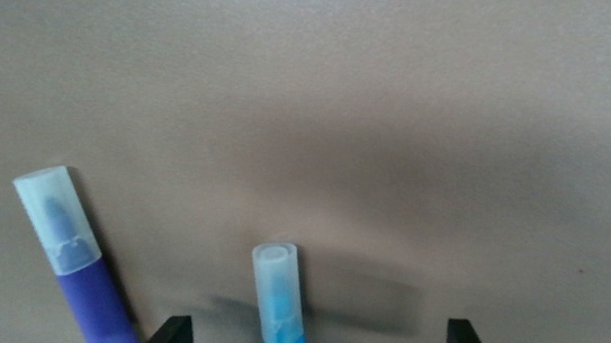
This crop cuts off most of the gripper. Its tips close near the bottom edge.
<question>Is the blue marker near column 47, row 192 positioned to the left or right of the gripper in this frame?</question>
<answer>left</answer>
